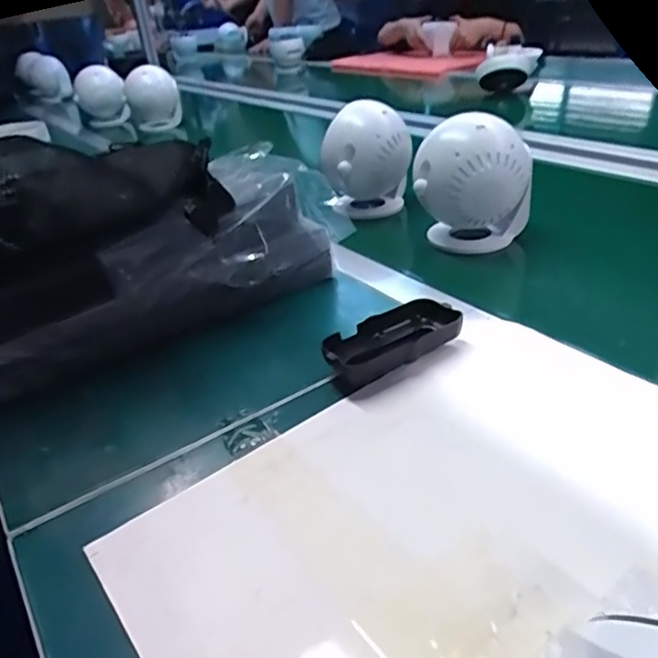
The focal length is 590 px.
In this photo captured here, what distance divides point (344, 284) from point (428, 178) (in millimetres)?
135

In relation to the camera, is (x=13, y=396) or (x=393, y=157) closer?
(x=13, y=396)

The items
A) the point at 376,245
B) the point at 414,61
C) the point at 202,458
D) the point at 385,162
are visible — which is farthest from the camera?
the point at 414,61

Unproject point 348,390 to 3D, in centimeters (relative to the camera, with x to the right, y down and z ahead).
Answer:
(1.4, 4.5, 42.8)

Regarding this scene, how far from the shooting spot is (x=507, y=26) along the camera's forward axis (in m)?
1.688

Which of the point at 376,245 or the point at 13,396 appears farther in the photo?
the point at 376,245

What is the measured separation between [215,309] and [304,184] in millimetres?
146

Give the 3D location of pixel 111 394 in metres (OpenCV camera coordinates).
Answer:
(-0.195, 0.059, 0.525)

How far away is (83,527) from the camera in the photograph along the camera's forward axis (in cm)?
34.5

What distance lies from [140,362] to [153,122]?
933mm

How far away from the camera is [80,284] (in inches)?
16.51

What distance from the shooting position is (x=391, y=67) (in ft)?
6.078

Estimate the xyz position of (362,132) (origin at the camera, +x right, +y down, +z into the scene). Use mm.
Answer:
(39, -230, 689)

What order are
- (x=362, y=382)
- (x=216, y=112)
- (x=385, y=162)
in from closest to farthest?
(x=362, y=382) → (x=385, y=162) → (x=216, y=112)

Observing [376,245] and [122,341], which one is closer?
[122,341]

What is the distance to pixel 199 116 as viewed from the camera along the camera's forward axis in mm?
2636

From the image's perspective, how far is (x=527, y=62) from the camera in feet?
4.106

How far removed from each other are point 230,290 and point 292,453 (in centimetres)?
18.9

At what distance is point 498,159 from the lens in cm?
56.2

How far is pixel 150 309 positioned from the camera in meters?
0.474

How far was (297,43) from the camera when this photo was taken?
1.844 metres

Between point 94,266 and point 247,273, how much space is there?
137 millimetres

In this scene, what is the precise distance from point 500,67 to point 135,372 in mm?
1050
